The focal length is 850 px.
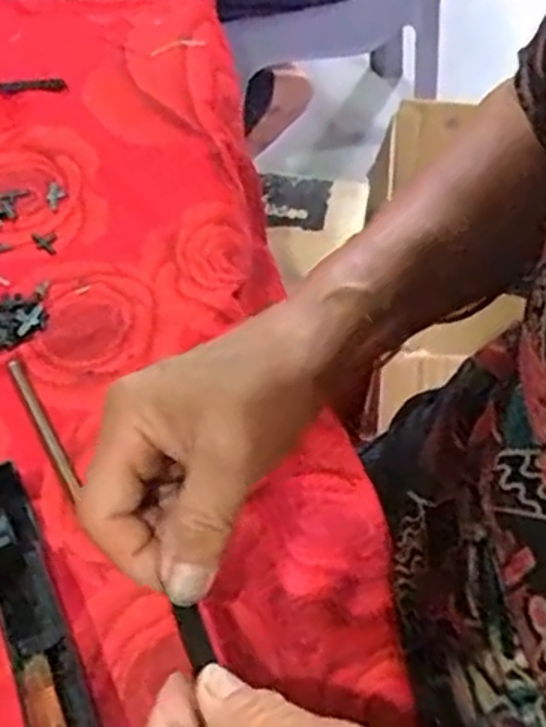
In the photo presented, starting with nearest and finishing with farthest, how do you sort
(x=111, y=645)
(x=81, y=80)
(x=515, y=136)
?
1. (x=111, y=645)
2. (x=515, y=136)
3. (x=81, y=80)

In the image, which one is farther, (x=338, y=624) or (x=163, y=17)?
(x=163, y=17)

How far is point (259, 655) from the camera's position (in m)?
0.35

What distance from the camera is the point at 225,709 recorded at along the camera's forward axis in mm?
269

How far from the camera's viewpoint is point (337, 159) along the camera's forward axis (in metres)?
1.25

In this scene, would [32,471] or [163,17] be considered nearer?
[32,471]

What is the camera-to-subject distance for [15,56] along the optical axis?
0.58 meters

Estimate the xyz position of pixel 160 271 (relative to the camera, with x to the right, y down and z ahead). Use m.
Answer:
(-0.062, -0.051, 0.461)

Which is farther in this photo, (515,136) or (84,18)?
(84,18)

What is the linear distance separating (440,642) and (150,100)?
37.8cm

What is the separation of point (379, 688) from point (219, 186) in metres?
0.29

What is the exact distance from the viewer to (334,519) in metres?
0.43

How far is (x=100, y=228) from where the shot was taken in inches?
18.87

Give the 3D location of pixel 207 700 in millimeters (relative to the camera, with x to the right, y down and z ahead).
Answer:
(-21, 106, 274)

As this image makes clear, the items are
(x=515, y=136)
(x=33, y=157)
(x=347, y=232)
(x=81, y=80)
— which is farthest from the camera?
(x=347, y=232)

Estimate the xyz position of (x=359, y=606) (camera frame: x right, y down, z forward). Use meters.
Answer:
(0.038, 0.107, 0.383)

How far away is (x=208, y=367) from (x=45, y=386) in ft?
0.49

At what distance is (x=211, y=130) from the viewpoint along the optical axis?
53.8 centimetres

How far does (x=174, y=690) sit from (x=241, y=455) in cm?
7.8

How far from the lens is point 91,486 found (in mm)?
299

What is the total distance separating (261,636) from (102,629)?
0.211ft

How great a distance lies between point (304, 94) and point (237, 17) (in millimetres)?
316

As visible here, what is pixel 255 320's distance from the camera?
12.54 inches
